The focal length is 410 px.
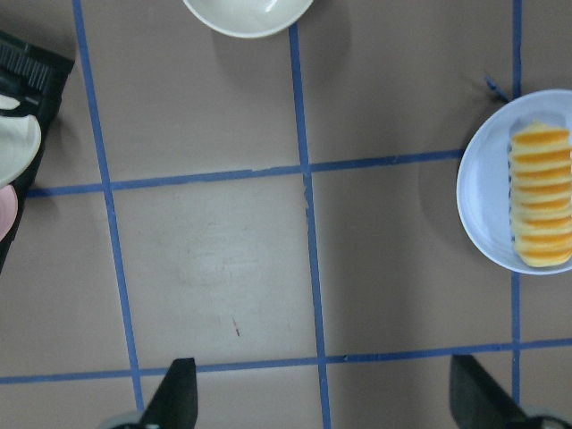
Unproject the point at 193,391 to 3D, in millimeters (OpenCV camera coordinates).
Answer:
(-33, 60, 143)

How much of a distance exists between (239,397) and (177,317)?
132 mm

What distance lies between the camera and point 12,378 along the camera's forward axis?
0.547 m

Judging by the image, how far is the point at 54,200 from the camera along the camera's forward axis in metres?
0.504

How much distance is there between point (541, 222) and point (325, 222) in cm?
23.2

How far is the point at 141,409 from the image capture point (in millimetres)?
547

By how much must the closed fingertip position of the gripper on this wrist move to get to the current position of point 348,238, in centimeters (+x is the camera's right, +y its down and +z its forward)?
(5.9, -3.1, 33.9)

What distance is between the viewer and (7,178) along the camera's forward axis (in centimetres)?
41.1

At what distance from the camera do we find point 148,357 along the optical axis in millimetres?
534

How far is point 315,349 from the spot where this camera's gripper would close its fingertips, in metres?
0.381

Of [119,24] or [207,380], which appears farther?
[207,380]

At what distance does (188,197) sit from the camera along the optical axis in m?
0.498

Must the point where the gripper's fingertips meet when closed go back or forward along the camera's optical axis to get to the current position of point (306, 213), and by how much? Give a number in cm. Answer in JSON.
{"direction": "forward", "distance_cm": 33.6}

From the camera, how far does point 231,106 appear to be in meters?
0.478

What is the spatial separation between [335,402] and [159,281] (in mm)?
273

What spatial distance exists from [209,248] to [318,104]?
0.216 meters

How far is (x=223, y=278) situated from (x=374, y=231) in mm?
194

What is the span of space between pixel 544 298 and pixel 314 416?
32.4 centimetres

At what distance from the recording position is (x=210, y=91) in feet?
1.561

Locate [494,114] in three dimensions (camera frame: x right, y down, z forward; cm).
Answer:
(21.9, -10.8, 43.9)

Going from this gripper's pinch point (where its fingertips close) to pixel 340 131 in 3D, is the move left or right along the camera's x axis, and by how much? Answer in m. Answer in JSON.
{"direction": "right", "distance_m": 0.048}

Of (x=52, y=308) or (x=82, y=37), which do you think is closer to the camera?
(x=82, y=37)

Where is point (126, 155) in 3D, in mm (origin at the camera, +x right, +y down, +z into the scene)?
(-192, -71, 492)

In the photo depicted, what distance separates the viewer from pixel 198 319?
1.718 ft

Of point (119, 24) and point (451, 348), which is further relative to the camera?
point (451, 348)
